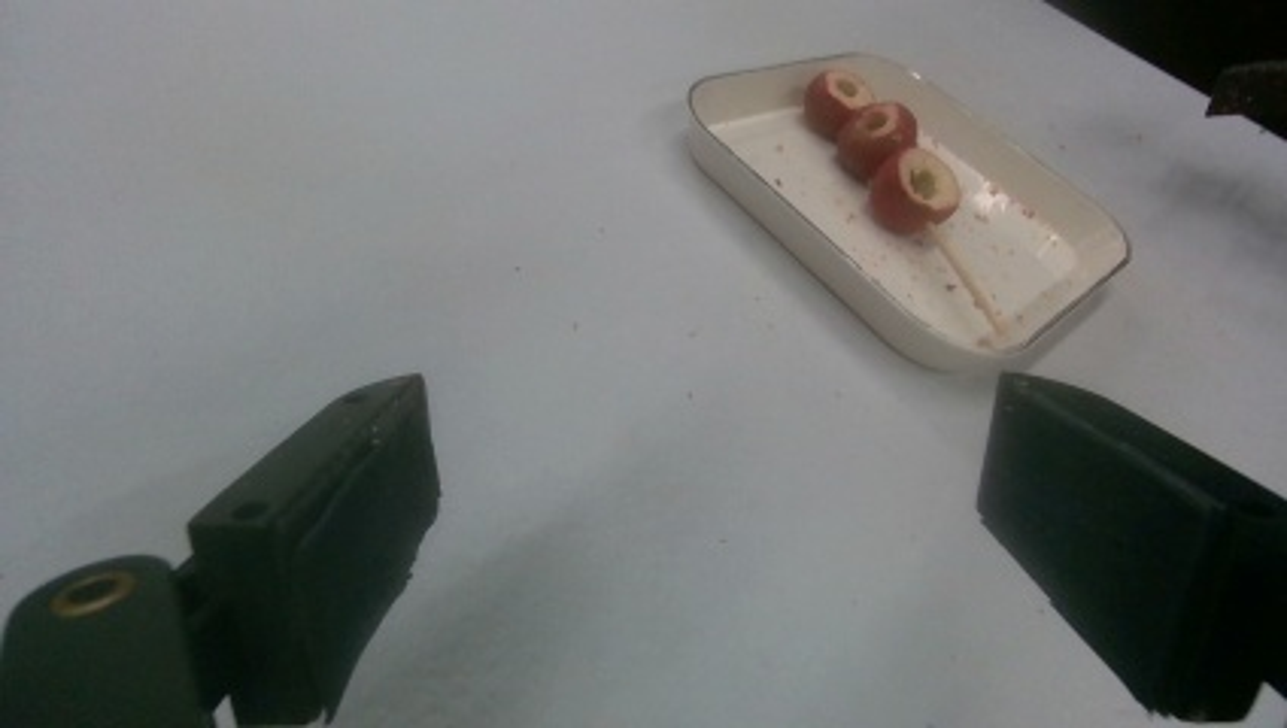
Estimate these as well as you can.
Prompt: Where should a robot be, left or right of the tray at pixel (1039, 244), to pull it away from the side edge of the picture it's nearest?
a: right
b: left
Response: b: left

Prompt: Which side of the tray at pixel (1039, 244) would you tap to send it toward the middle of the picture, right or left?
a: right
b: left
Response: a: right

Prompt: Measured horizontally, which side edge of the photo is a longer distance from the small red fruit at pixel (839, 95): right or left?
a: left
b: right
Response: a: left

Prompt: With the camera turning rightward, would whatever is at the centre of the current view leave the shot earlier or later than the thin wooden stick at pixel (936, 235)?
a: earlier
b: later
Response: a: earlier

